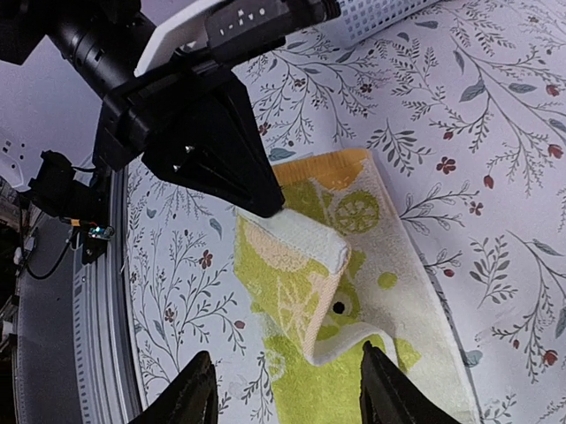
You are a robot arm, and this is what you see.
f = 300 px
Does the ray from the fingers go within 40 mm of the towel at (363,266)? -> no
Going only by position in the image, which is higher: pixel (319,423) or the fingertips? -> In the image, the fingertips appear higher than pixel (319,423).
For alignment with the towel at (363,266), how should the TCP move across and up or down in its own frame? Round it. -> Move 0.06 m right and 0.05 m down.
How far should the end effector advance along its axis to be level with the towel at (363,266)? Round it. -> 0.12 m from the fingertips.
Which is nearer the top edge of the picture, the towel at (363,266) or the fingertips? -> The towel at (363,266) is nearer the top of the picture than the fingertips.
